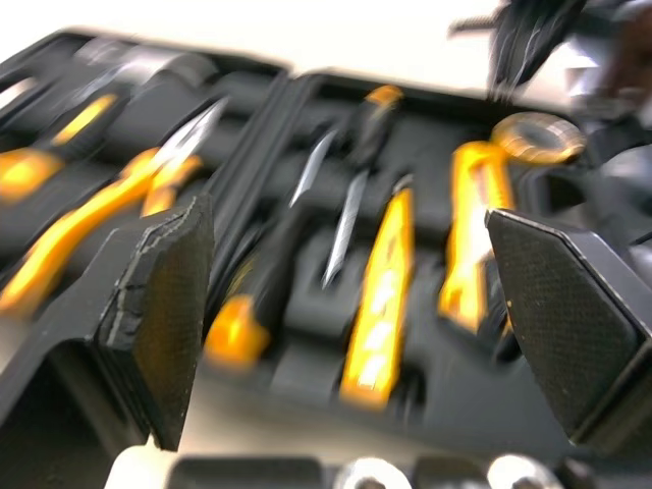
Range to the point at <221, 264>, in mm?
181

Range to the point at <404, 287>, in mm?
183

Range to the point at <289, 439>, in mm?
142

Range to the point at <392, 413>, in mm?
147

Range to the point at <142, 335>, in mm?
58

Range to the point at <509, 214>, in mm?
90

